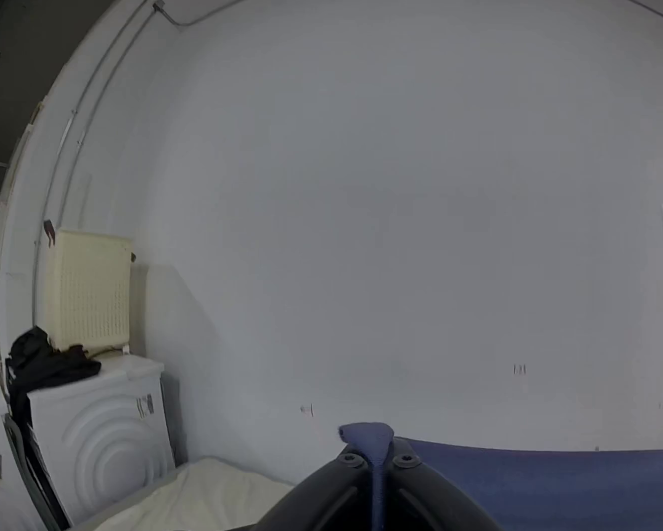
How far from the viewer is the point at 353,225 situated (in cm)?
86.1

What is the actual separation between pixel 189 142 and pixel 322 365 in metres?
1.174

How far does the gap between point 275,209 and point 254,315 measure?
36.0 cm

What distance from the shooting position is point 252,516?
0.560 metres

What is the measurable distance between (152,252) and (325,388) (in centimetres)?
101.2

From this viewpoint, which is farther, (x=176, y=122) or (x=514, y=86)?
(x=176, y=122)

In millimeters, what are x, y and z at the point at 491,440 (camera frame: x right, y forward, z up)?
(450, 623, -497)

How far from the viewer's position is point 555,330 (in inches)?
24.02

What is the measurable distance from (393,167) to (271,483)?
42.01 inches

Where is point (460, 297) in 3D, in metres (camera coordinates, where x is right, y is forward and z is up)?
(0.350, 0.722, -0.083)

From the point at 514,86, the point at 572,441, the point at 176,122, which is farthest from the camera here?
the point at 176,122

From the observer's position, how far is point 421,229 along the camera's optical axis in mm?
787

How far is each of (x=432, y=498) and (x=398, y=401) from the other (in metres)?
0.776

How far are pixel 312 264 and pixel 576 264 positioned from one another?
0.795m

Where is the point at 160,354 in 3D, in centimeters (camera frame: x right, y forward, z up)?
(-78.6, 111.9, -35.7)

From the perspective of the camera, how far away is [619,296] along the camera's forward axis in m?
0.542

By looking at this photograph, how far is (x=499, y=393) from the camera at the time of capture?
641mm

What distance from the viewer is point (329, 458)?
787 mm

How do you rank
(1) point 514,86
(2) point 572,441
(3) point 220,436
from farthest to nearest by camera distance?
1. (3) point 220,436
2. (1) point 514,86
3. (2) point 572,441

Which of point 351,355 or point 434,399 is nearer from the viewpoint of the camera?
point 434,399

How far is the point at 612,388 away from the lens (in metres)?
0.504

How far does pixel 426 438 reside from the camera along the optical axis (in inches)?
27.28
